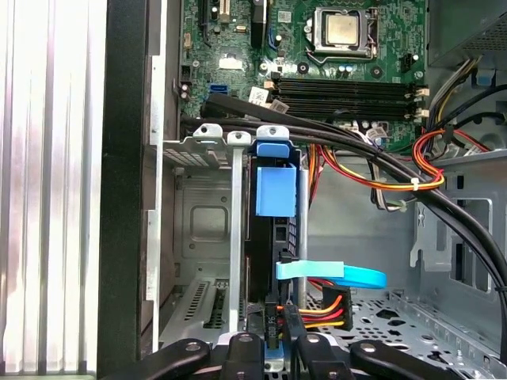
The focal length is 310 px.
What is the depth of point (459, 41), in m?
0.279
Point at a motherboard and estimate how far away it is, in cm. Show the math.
Position in the image: (325, 57)
Opposite edges: (181, 75), (424, 75)
Apparent span = 424 - 181 = 243 px
Actual span: about 24.2 cm
Depth = focal length * actual span / apparent span = 310 * 24.2 / 243 = 30.9 cm
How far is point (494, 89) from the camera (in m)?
0.287
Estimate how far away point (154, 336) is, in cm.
15.3
